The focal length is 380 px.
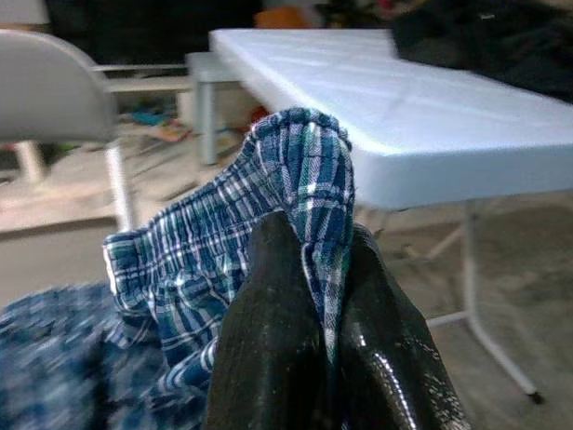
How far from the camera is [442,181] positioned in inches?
10.89

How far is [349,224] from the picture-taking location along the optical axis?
71 millimetres

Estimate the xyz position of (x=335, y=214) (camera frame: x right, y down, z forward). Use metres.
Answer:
(0.009, 0.000, 0.071)

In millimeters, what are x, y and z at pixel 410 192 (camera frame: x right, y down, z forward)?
(89, -16, 271)

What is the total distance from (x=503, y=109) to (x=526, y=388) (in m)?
0.777

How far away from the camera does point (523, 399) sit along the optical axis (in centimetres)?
87.9

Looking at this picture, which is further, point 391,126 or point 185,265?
point 391,126

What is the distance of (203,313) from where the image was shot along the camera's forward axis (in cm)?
12.1

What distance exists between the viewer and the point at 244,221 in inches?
4.69

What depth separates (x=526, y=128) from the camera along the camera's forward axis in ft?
1.092

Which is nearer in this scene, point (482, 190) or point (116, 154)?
point (482, 190)

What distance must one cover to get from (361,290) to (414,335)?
11 mm

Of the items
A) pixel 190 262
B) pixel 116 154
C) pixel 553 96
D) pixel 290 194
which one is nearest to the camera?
pixel 290 194

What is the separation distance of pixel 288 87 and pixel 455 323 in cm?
90.1

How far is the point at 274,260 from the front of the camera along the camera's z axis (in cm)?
6.8

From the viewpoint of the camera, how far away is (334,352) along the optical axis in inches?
2.37

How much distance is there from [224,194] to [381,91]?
349 millimetres

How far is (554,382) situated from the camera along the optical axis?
3.031ft

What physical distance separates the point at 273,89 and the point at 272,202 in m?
0.406

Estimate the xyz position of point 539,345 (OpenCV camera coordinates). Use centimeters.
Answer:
(68.4, 35.3, 100.8)

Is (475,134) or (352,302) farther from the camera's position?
(475,134)

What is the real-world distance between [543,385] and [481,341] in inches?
7.63

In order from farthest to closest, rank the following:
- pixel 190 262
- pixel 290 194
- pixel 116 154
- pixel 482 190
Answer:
pixel 116 154 > pixel 482 190 > pixel 190 262 > pixel 290 194
